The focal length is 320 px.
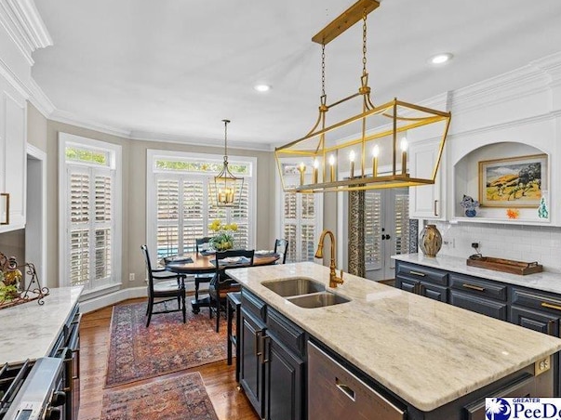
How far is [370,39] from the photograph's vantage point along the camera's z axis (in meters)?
2.29

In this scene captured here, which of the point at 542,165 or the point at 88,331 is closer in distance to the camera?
the point at 542,165

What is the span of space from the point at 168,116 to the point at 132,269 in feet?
8.56

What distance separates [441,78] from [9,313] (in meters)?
3.85

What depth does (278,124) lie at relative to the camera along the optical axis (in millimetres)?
4790

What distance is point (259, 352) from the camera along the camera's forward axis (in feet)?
7.23

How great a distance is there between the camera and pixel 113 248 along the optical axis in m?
5.04

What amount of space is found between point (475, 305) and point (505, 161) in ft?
5.06

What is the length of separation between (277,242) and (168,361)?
8.68 feet

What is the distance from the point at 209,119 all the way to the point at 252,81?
60.6 inches

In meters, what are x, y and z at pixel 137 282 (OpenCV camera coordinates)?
(-2.37, 1.19, 5.37)

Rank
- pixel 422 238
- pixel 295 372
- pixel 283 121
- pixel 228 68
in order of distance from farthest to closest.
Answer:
pixel 283 121
pixel 422 238
pixel 228 68
pixel 295 372

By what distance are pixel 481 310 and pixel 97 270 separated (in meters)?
4.91

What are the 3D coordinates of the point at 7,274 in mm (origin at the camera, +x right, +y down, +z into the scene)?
(-1834, 434, 2188)

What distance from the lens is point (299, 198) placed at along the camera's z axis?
615cm

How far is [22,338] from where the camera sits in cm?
171

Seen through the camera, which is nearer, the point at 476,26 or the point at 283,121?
the point at 476,26

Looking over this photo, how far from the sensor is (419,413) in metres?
1.06

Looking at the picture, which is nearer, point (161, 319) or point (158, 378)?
point (158, 378)

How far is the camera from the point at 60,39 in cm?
229

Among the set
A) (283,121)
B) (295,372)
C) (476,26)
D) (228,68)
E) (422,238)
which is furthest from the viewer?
(283,121)

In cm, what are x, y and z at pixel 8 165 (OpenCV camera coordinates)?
(-171, -28, 204)

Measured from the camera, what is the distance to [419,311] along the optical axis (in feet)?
6.08
